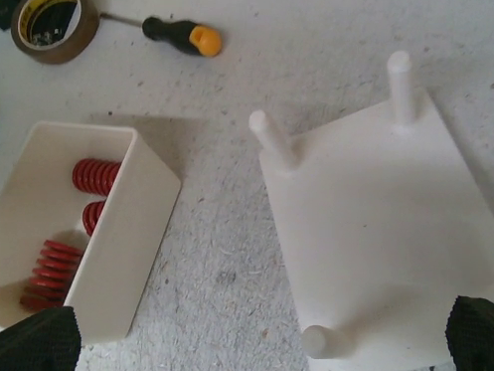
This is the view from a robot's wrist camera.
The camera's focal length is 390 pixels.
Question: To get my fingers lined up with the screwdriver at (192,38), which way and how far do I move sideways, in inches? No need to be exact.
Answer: 2 in left

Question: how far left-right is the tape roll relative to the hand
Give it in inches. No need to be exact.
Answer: 9 in left

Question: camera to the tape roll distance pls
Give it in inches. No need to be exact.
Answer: roughly 17 in

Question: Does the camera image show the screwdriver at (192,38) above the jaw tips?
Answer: yes

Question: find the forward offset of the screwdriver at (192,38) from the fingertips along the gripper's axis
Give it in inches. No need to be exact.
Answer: roughly 11 in

